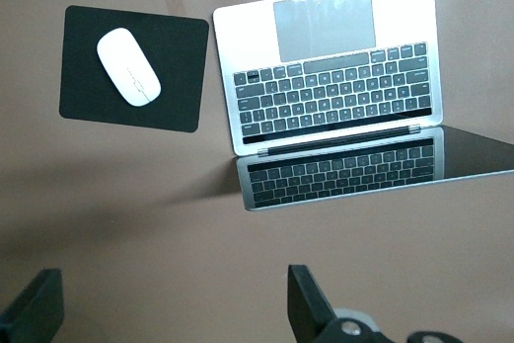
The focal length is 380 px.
The horizontal and vertical correction to target the silver laptop at (327, 67) is 18.5 centimeters to the right and 11.7 centimeters up.
The forward distance from the fingertips along the approach axis to the silver laptop at (327, 67) is 38.0 centimeters.
